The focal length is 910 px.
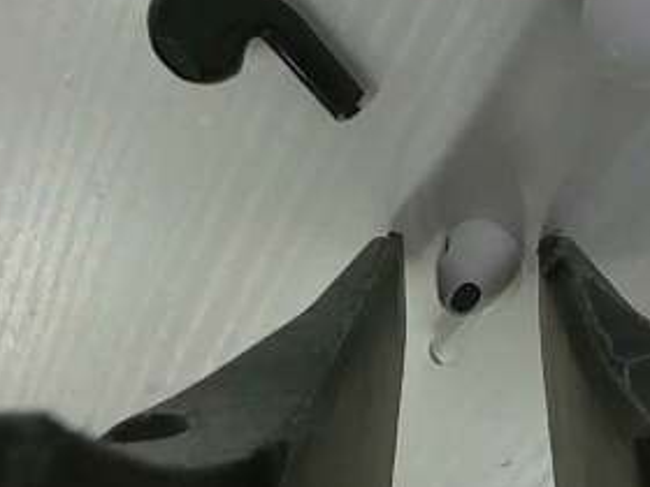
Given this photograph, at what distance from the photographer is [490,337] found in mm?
161

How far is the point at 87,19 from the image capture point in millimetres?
141

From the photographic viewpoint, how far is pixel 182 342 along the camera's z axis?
178 mm

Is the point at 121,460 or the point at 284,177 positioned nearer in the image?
the point at 121,460

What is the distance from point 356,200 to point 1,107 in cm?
5.9

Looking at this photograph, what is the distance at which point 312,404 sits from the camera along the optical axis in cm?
8.4

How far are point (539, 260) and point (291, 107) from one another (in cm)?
4.6

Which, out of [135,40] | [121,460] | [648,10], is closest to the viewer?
[121,460]

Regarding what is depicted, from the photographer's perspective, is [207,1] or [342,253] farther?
[342,253]

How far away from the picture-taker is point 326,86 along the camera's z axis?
0.437 ft

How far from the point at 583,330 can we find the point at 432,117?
0.049 m

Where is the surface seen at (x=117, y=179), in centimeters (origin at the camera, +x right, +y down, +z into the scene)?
(-3.4, -1.1, 15.8)

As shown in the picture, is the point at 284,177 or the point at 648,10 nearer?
the point at 648,10

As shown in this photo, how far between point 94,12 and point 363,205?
1.99 inches

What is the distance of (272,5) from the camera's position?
0.129 meters

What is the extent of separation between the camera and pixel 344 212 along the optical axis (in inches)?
5.96

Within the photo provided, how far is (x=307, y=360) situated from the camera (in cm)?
9.5

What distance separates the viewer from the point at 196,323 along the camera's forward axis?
0.572ft

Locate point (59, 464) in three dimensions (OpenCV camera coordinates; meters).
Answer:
(-0.010, 0.008, 0.037)

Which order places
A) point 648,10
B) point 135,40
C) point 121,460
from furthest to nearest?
1. point 135,40
2. point 648,10
3. point 121,460

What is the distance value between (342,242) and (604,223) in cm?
4.4

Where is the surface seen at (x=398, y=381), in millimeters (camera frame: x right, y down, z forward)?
(12, 21, 144)

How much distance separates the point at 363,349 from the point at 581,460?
0.025m
